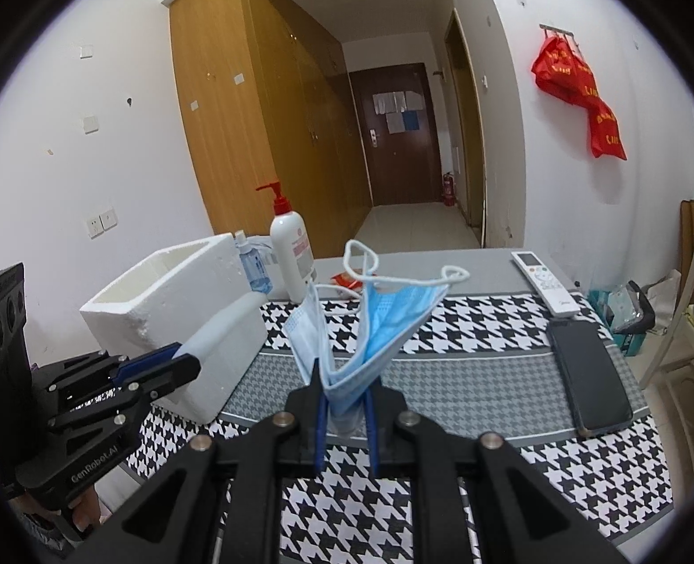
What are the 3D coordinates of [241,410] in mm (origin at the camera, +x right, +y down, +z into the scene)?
(-121, 144, 269)

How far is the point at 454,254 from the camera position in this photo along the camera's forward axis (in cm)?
50.2

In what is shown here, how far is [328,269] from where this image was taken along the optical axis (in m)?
0.54

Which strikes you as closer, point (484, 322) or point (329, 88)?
point (484, 322)

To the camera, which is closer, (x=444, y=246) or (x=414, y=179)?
(x=444, y=246)

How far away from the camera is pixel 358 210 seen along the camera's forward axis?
3126mm

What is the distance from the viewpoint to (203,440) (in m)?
0.06

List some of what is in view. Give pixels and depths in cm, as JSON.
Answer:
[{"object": "black-and-white houndstooth cloth", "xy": [456, 376], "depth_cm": 26.1}]

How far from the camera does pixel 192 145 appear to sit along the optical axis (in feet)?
4.52

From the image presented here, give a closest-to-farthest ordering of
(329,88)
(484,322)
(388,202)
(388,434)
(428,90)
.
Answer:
(388,434)
(484,322)
(329,88)
(428,90)
(388,202)

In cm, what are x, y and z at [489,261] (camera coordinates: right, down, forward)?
(26.4, -4.1, 45.7)

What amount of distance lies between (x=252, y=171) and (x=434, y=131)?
2815 millimetres

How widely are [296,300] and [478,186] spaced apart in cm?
256.0

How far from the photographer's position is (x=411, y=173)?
3.53 m

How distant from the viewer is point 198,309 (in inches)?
9.96

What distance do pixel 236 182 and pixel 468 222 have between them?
231.3 cm

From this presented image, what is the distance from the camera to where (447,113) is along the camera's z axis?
2793 millimetres

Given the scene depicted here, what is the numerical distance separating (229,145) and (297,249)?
4.394 feet
